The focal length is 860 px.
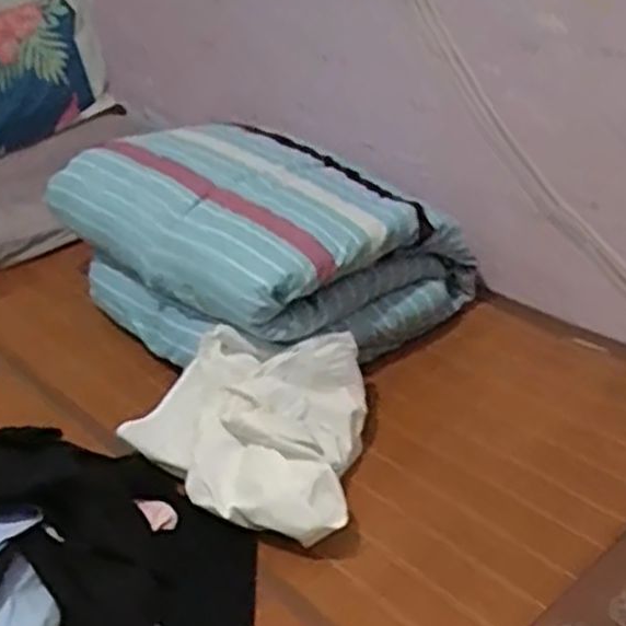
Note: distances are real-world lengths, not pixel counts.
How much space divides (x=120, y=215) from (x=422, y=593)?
0.82 metres

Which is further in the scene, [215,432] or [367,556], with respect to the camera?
[215,432]

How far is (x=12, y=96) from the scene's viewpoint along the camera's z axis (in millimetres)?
2247

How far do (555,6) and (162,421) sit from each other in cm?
87.4

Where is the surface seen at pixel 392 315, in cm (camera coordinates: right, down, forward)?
(13.4, 0.5, 147.2)

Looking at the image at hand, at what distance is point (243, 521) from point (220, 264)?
420 mm

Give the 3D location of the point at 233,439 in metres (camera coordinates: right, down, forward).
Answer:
(-0.117, 0.186, 1.258)

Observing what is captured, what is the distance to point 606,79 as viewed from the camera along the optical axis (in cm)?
134.9

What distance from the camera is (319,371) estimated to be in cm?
131.5

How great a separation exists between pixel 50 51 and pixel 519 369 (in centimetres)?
151.5

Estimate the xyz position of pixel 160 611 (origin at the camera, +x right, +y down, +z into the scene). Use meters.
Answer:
(-0.185, 0.362, 1.026)

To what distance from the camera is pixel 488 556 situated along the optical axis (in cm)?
114.9

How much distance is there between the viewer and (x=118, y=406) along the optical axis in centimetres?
153.6

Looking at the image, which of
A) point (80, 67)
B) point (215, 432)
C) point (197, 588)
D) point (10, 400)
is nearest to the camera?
point (197, 588)

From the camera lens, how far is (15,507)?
3.327ft

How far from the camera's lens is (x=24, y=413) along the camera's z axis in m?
1.40

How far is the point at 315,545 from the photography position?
3.798 ft

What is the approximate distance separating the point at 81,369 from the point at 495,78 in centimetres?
90.3

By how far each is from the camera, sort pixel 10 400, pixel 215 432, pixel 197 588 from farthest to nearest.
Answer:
pixel 10 400 → pixel 215 432 → pixel 197 588

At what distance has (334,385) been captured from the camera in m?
1.31

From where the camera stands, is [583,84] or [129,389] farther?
[129,389]

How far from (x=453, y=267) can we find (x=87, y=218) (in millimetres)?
675

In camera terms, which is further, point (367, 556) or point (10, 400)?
point (10, 400)
